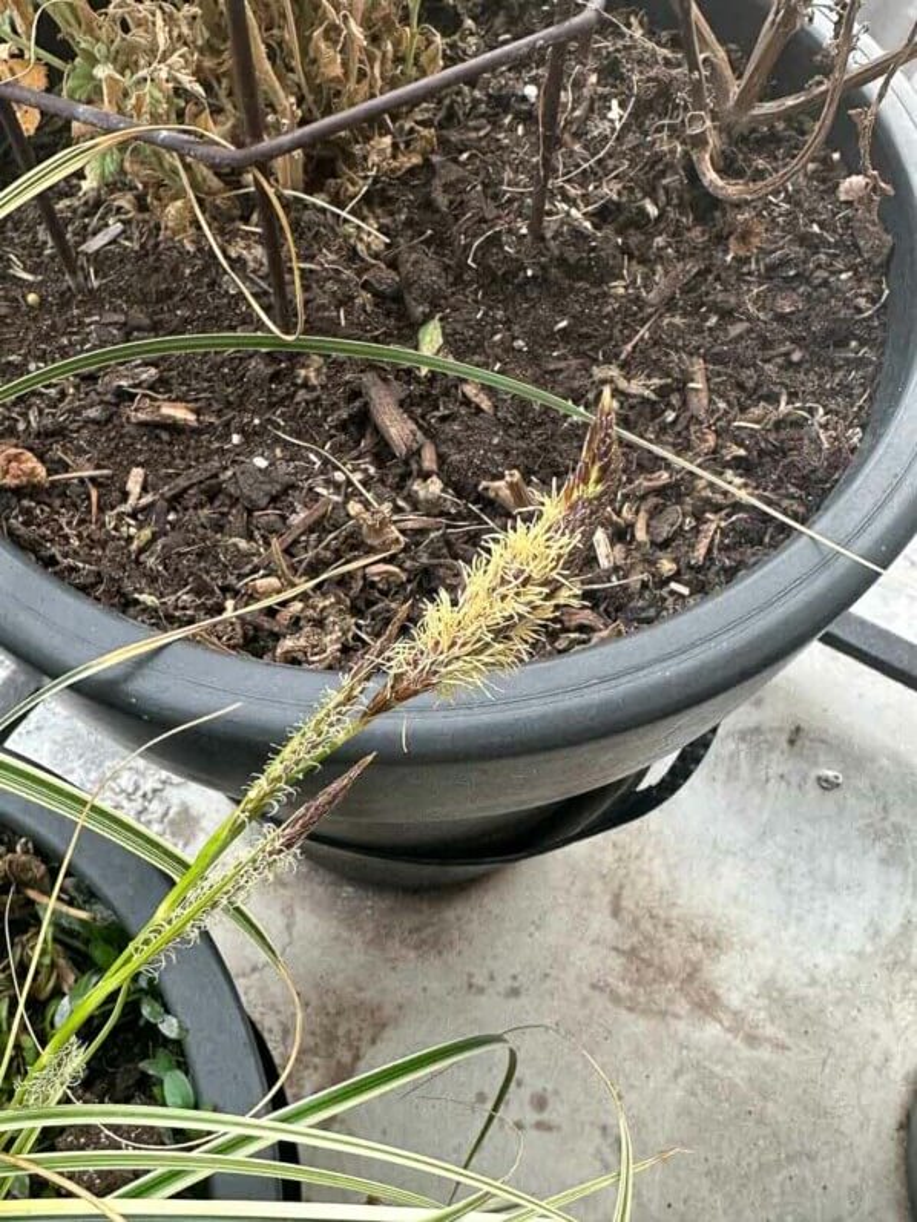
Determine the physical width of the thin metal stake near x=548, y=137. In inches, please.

0.3 in

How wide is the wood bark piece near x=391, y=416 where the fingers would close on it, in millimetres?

14 mm

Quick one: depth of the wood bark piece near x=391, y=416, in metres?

0.712 m

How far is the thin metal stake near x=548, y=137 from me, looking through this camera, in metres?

0.676 m

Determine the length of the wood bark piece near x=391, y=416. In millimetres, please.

38 mm

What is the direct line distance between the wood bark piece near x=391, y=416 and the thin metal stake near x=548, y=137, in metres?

0.132 m

